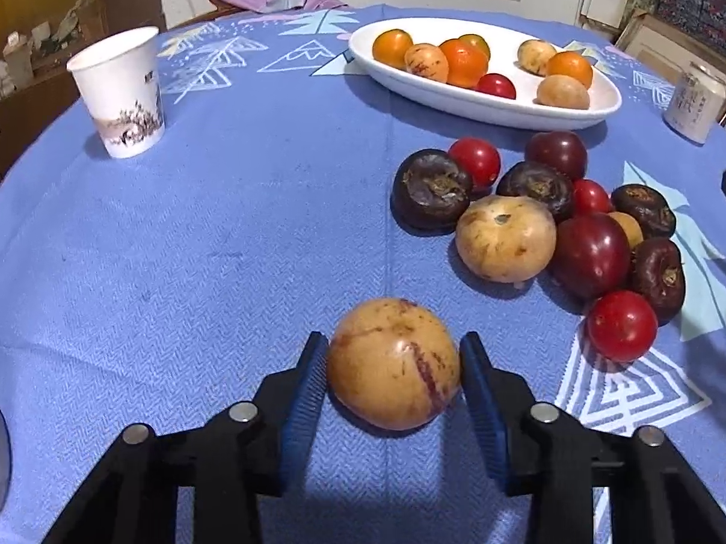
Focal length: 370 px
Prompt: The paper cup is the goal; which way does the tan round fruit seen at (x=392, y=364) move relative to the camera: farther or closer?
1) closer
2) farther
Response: 2

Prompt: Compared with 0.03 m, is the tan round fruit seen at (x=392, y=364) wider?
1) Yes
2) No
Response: 1

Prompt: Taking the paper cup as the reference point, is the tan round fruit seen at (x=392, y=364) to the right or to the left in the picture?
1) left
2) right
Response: 2

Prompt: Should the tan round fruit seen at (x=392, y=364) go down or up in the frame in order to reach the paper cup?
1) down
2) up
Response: 2

